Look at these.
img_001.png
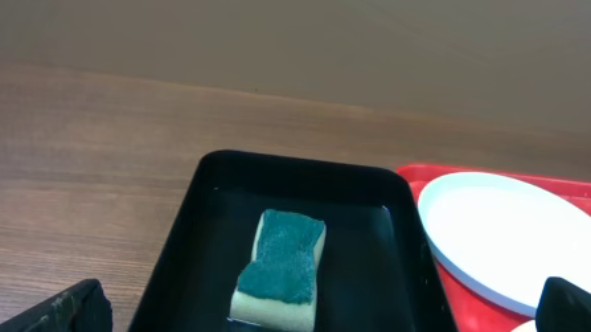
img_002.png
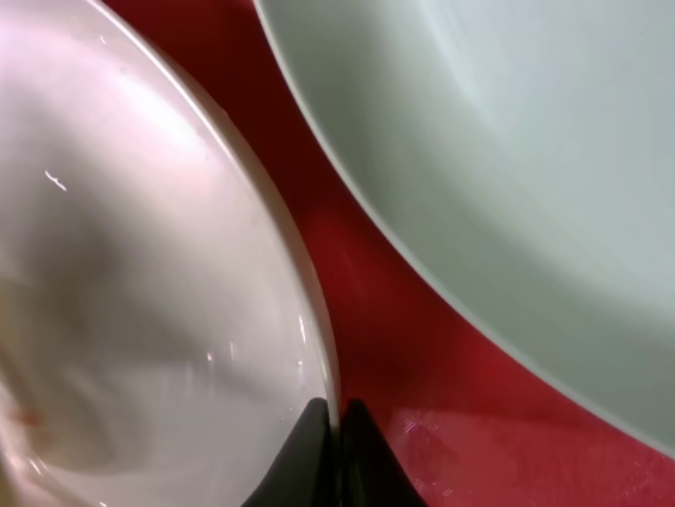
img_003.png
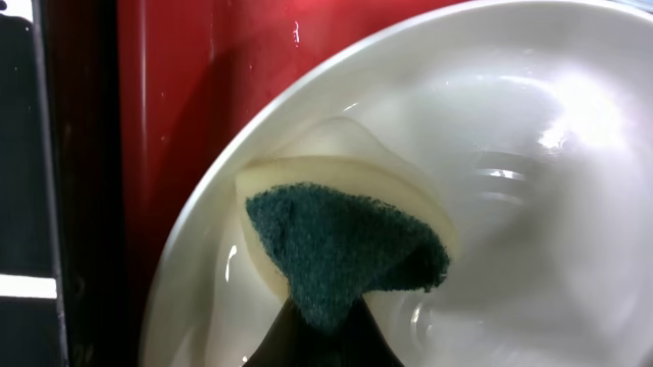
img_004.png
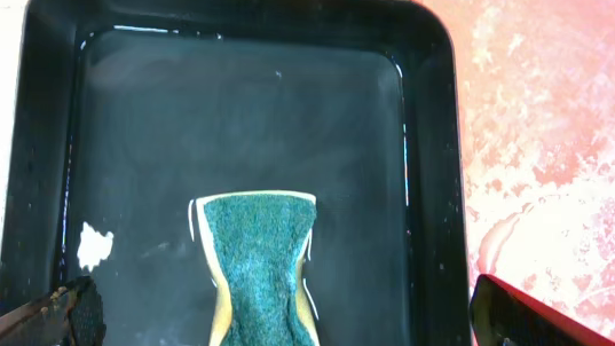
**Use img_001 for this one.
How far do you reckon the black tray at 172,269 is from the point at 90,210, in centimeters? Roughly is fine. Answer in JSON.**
{"result_cm": 12}

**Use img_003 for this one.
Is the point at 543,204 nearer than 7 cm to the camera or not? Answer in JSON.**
{"result": false}

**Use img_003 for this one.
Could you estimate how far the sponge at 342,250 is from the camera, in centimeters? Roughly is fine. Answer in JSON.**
{"result_cm": 9}

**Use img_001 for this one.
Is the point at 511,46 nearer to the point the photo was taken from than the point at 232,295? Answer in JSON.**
{"result": false}

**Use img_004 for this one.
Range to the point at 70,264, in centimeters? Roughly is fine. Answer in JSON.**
{"result_cm": 16}

